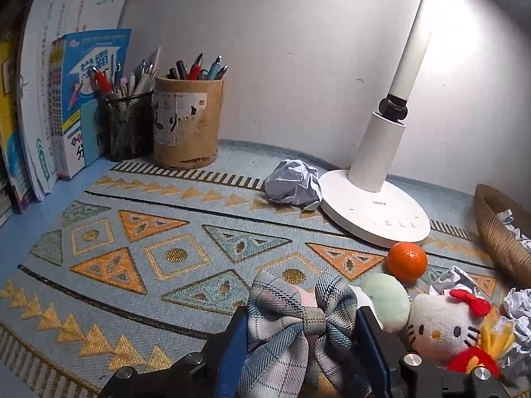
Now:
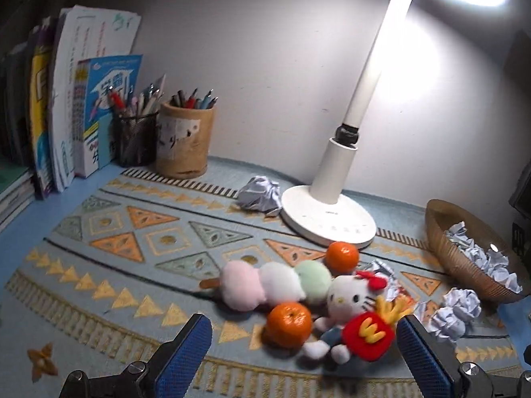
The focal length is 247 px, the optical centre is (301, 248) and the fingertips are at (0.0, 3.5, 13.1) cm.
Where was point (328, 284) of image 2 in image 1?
[409, 308]
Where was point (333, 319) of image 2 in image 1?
[424, 357]
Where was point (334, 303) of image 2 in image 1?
[426, 337]
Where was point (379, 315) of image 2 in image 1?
[484, 351]
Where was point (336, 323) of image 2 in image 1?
[432, 363]
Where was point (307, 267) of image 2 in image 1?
[381, 286]
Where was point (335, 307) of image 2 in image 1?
[427, 342]
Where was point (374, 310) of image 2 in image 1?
[479, 344]
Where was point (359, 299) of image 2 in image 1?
[461, 332]
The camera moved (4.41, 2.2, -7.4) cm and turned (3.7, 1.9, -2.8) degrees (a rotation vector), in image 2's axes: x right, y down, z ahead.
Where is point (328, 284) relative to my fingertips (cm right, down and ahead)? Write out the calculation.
In image 1: (409, 308)
Lens distortion: too large to triangulate
Depth by eye ~ 24.1 cm
Right of the camera = (x - centre x) * depth / focal length = (328 - 301) * 24.1 / 247 = 2.6 cm
Down from the camera = (y - centre y) * depth / focal length = (284 - 248) * 24.1 / 247 = 3.5 cm
From the fingertips = (right, down, depth) - fingertips = (2.6, 3.5, 24.1) - (0.0, 3.5, 13.1) = (2.6, 0.0, 11.0) cm
If I closed now, would that point be between the fingertips? no
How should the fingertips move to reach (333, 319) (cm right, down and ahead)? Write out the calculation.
In image 1: (424, 357)
Lens distortion: too large to triangulate
Depth by eye ~ 20.8 cm
Right of the camera ~ 2.7 cm
Down from the camera ~ 6.3 cm
From the fingertips = (right, down, depth) - fingertips = (2.7, 6.3, 20.8) - (0.0, 3.5, 13.1) = (2.7, 2.8, 7.7) cm
If I closed now, would that point be between the fingertips? no
